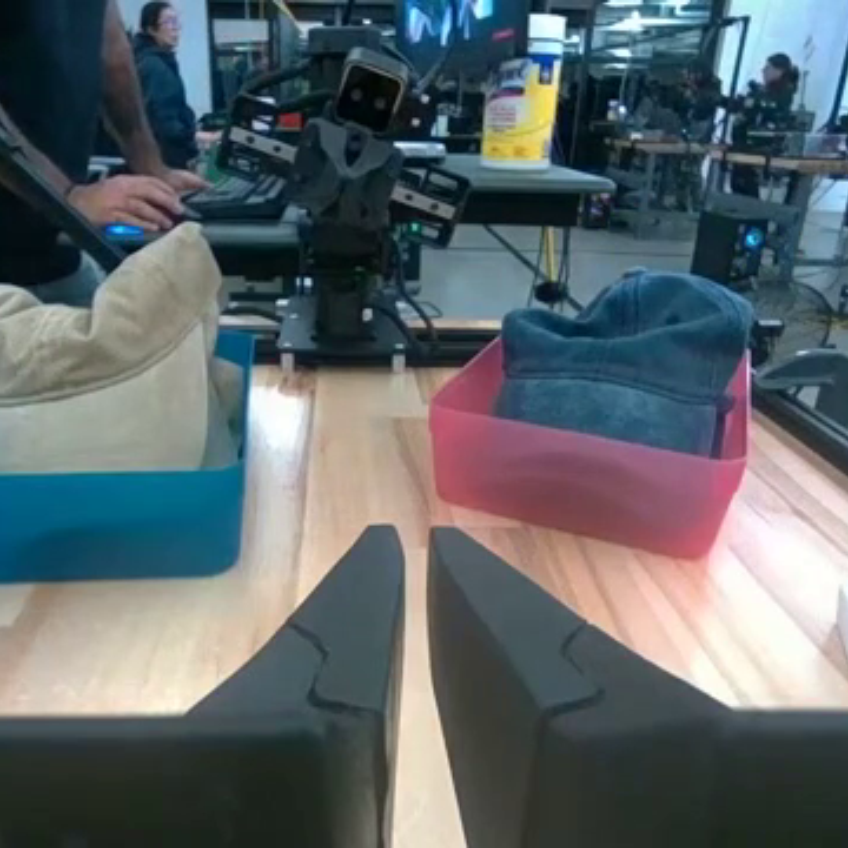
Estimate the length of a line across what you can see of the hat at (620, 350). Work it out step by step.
Real size ≈ 15.9 cm
Opposite edges: (502, 328), (736, 373)
Apparent size = √((736 − 502)² + (373 − 328)²) = 238 px
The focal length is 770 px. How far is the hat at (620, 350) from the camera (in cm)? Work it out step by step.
Depth = focal length × real size ÷ apparent size = 770 × 15.9 ÷ 238 = 51.4 cm
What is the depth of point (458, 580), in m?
0.087
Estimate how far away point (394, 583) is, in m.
0.085
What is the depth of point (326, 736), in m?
0.035
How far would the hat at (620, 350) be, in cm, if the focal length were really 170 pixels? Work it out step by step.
Depth = focal length × real size ÷ apparent size = 170 × 15.9 ÷ 238 = 11.4 cm
